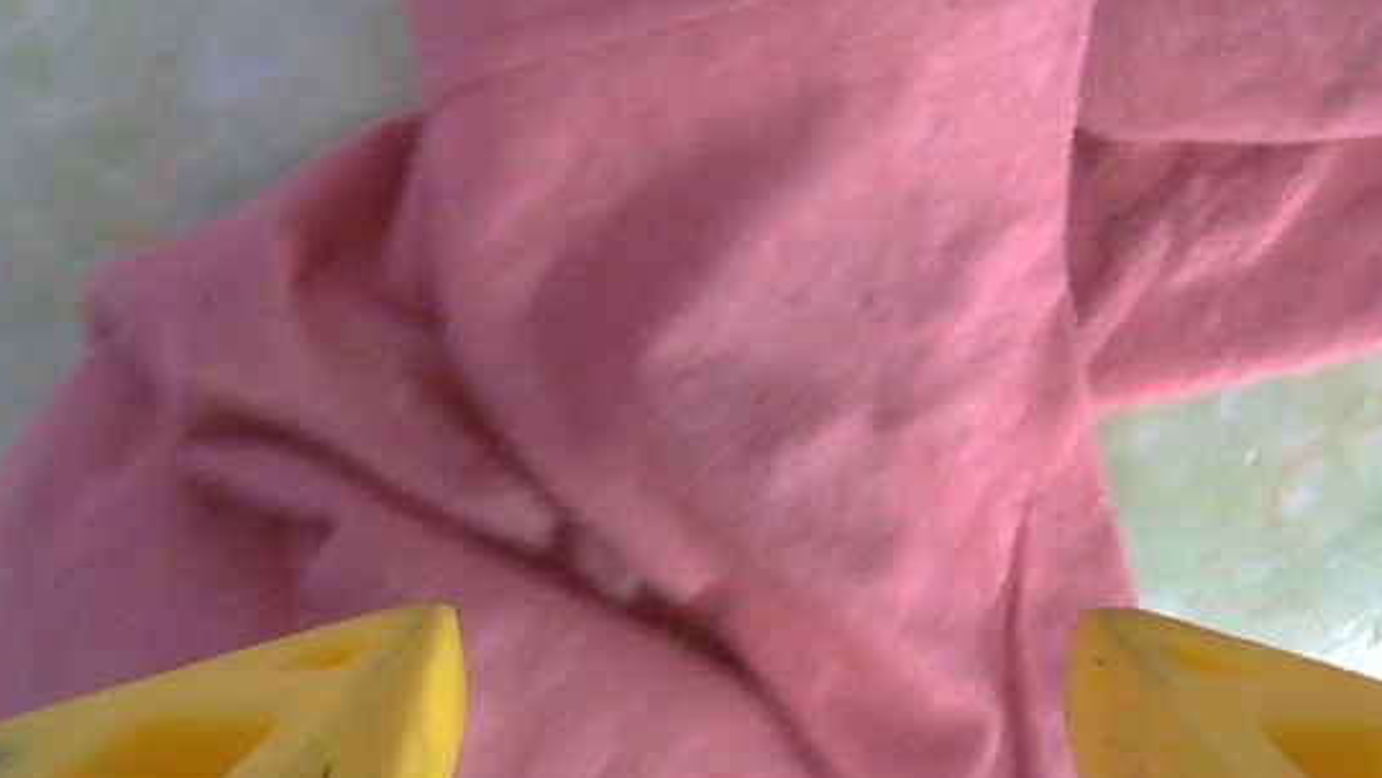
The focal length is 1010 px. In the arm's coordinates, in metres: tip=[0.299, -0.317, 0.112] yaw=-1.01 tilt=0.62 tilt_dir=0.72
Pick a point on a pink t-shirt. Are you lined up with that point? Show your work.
Pink t-shirt: at (776, 308)
Where the gripper would land, going straight down: (812, 509)
Error right in the picture ≈ -0.004 m
Error up in the picture ≈ 0.032 m
Picture right, in the arm's axes = (cos(yaw), sin(yaw)) = (cos(-1.01), sin(-1.01)) = (0.532, -0.847)
Picture up, in the arm's axes = (-sin(yaw), cos(yaw)) = (0.847, 0.532)
Move = error right * picture right + error up * picture up = -0.004 * (0.532, -0.847) + 0.032 * (0.847, 0.532) = (0.025, 0.020) m
Goal = tip + move = (0.299, -0.317) + (0.025, 0.020) = (0.324, -0.297) m
Distance to move = sqrt(0.025^2 + 0.020^2) = 0.032 m
Lined up (within 0.02 m)? 0.032 >= 0.02, so no
